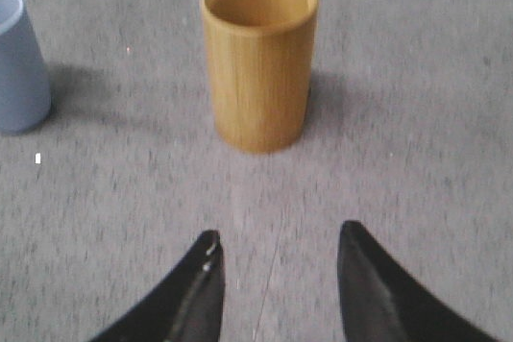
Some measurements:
Hauling the blue cup located at (7,57) over to the bamboo cup located at (258,57), which side of the blue cup located at (7,57) is the leading side, right or left?
[A] right [B] left
Answer:
[A] right
If the bamboo cup located at (258,57) were moved halfway toward the blue cup located at (7,57), would it then be left of the blue cup located at (7,57) in the camera's view?
[A] yes [B] no
Answer:
[B] no
